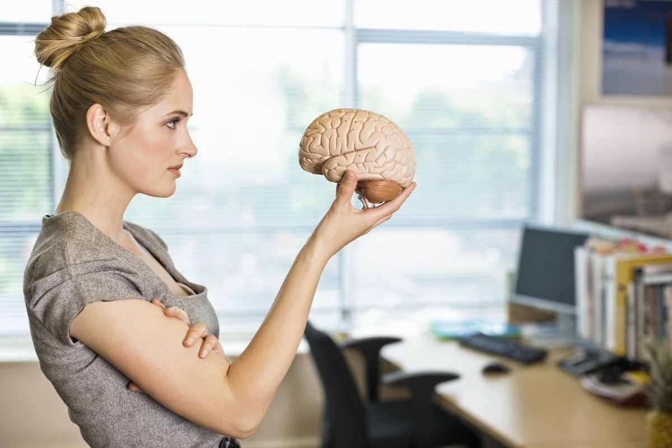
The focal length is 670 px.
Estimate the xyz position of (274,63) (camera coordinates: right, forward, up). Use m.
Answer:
(-0.30, 3.30, 0.79)

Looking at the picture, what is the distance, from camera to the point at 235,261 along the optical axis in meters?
3.36

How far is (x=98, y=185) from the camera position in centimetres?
115

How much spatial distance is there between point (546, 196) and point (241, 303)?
1.70 m

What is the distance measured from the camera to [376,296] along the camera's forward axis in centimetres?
349

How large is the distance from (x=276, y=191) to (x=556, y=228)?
1359 millimetres

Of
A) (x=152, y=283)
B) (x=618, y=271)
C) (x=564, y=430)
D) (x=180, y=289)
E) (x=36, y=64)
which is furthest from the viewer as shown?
(x=36, y=64)

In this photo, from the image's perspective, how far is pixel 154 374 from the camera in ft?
3.32

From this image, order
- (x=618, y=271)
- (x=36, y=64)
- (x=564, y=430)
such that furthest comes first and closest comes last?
(x=36, y=64) > (x=618, y=271) > (x=564, y=430)

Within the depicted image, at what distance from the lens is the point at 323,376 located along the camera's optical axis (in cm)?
254

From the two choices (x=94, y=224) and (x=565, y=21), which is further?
(x=565, y=21)

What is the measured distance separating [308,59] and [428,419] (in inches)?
72.3

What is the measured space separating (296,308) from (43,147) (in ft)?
8.37

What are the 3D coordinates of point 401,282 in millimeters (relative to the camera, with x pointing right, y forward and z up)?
(343, 3496, -305)

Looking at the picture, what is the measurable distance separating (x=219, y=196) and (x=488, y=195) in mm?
1395

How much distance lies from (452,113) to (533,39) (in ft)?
1.92

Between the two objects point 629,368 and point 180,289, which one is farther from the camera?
point 629,368

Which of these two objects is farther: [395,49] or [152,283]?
[395,49]

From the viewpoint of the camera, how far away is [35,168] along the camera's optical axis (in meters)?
3.19

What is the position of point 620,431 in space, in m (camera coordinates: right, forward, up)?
(0.85, 2.01, -0.62)

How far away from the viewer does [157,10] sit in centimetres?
320

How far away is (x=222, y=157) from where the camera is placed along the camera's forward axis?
329cm

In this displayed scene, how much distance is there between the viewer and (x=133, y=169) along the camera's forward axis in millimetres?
1131
